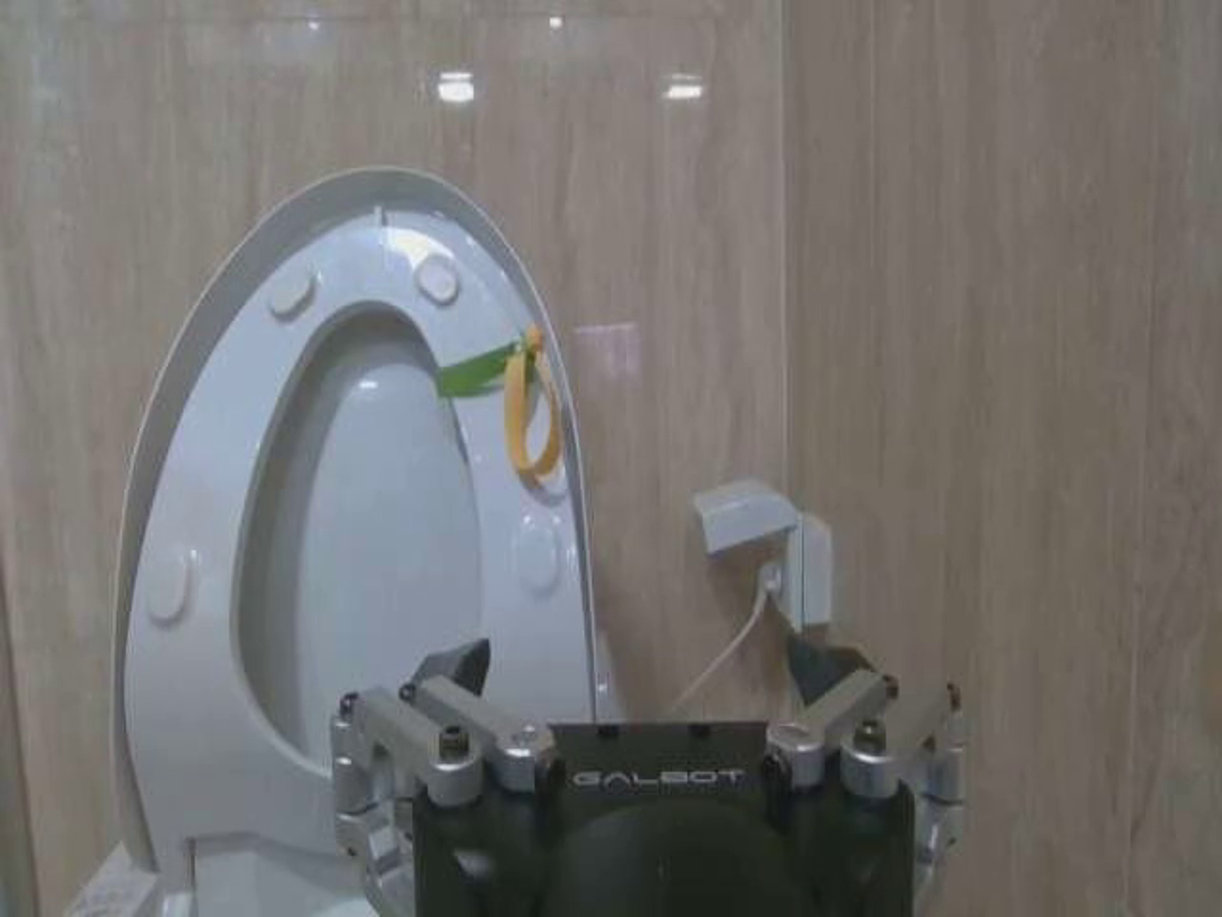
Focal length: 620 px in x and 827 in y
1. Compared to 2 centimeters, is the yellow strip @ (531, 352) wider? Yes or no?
yes
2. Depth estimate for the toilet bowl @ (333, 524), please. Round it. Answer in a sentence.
The estimated depth of the toilet bowl @ (333, 524) from the camera is 56 centimeters.
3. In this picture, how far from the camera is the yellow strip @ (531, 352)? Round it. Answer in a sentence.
The distance between the lens and the yellow strip @ (531, 352) is 52 centimeters.
